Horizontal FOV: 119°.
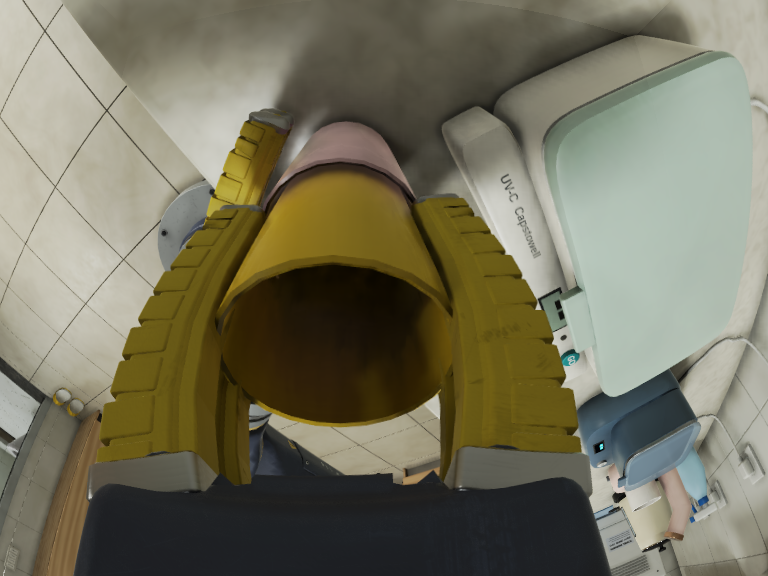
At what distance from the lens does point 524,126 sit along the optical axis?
0.170 metres

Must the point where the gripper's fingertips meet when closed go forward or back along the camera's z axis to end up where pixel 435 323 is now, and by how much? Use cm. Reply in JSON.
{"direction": "back", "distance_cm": 2.4}

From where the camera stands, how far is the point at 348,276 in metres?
0.182

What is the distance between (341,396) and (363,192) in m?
0.073

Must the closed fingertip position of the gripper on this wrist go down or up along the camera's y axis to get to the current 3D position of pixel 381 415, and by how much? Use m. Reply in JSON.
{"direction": "down", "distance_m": 0.058}

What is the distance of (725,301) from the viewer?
21.3 cm

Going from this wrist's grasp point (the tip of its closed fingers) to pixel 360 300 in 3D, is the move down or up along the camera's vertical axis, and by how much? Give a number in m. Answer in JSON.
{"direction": "down", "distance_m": 0.020}

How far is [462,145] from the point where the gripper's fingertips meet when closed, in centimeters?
9.1

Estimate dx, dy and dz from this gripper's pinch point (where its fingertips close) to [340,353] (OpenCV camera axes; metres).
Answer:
(0.000, 0.040, 0.001)

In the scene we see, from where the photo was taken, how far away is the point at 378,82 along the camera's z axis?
0.198 meters

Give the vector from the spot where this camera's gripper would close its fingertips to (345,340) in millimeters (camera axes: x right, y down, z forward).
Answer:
(1, 36, 6)

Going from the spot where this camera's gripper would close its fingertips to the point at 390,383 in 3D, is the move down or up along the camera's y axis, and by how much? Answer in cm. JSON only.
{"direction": "down", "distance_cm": 4.8}

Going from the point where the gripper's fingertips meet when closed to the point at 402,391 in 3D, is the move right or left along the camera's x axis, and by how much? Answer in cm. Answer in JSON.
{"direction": "right", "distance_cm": 2.4}

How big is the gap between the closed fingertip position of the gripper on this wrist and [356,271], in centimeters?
3.9

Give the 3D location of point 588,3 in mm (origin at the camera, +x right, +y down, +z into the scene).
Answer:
(131, -183, 162)

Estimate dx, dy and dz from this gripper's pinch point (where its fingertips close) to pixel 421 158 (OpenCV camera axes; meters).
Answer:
(0.042, -0.071, 0.086)

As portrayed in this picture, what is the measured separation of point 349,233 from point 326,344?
0.070 meters

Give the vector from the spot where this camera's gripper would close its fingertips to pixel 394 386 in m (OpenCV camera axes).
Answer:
(0.021, 0.049, -0.017)

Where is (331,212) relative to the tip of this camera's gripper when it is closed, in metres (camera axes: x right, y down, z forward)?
(0.003, -0.007, -0.045)

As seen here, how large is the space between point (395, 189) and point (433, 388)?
78mm
